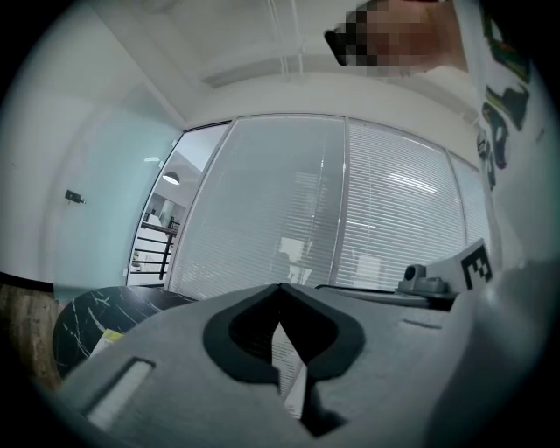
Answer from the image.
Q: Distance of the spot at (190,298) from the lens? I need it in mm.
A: It's about 684 mm away.
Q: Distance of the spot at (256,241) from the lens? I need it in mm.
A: It's about 798 mm away.
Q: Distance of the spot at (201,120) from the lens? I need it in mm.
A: It's about 1348 mm away.
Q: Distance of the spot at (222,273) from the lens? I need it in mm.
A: It's about 779 mm away.
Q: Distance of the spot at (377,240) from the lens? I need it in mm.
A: It's about 665 mm away.
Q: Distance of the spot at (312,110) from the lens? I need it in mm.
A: It's about 1001 mm away.
